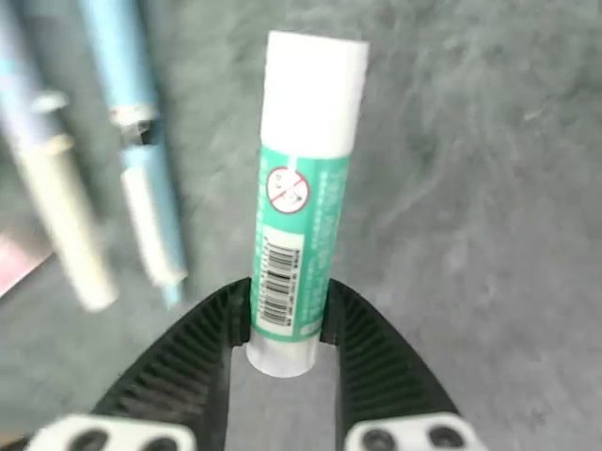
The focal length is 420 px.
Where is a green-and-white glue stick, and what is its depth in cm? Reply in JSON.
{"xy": [314, 74], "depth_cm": 8.6}
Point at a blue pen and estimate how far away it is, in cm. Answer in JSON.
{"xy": [114, 23], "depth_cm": 11.8}
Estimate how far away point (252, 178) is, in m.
0.148
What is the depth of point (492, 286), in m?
0.165
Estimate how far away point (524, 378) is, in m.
0.185
